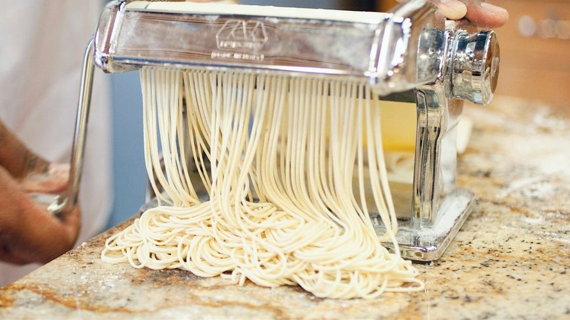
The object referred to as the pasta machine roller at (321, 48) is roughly two hundred fourteen millimetres long.
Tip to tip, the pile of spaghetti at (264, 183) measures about one hundred seventy-one millimetres.
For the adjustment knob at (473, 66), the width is thirty-eight millimetres.
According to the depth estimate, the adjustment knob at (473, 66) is six hundred millimetres from the camera.
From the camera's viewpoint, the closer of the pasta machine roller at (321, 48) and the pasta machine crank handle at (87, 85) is the pasta machine roller.
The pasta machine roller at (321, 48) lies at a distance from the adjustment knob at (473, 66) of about ninety-eight millimetres.
